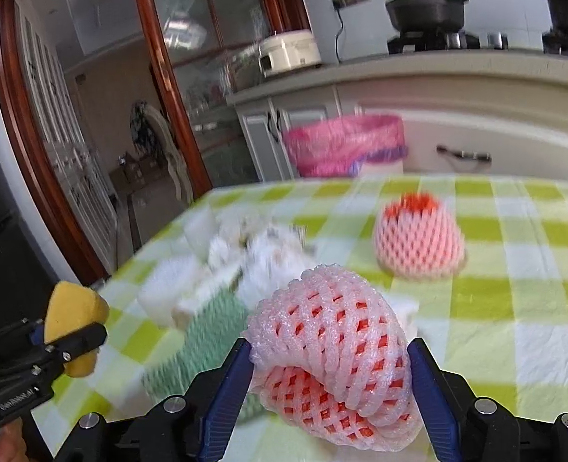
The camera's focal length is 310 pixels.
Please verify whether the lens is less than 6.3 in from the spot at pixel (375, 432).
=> Yep.
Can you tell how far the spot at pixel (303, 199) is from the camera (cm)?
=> ~50.5 cm.
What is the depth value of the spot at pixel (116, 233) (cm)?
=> ~290.8 cm.
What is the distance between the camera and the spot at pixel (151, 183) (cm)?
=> ~447.3 cm.
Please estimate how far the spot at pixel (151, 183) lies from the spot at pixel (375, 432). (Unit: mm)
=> ~4930 mm.
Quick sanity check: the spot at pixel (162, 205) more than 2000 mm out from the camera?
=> Yep.
